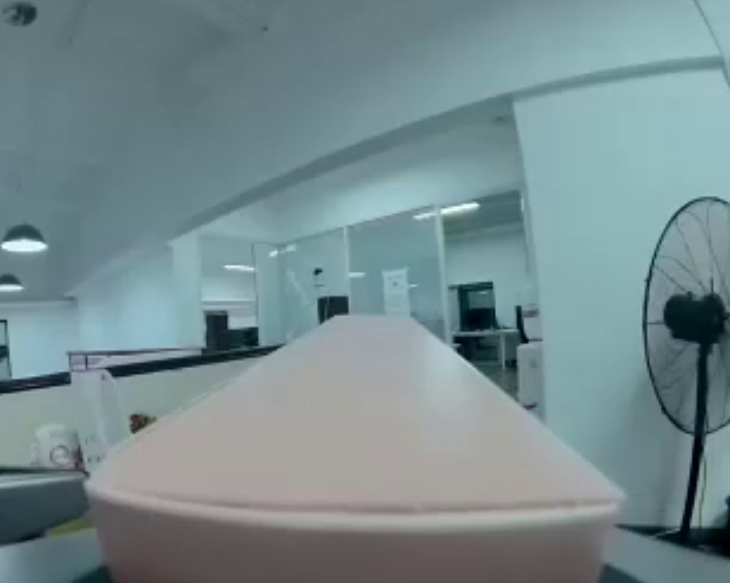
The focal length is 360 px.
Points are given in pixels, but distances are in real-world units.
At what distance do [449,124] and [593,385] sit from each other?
1.479 meters

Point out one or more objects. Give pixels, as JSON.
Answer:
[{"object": "folder", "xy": [340, 494]}]

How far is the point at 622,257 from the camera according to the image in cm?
130.4

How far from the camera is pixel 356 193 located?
4.329 m

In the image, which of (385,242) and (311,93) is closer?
(311,93)

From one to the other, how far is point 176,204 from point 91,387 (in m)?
2.779

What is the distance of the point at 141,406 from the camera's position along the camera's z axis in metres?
1.105

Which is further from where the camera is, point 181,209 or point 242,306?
point 242,306

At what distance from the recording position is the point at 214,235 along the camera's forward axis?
4.324 meters

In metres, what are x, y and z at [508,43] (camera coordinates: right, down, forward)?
(0.687, -1.221, 1.518)

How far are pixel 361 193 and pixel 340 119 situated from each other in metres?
2.226

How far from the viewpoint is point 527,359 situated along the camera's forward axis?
2.440m

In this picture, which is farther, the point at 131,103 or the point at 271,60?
the point at 131,103

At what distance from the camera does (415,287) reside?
12.804ft

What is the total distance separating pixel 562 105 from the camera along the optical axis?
142.8 centimetres

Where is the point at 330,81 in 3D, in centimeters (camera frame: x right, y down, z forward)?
(-21.6, -133.4, 212.7)

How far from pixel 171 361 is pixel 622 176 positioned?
195.9cm

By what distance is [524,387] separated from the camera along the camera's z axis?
7.896ft
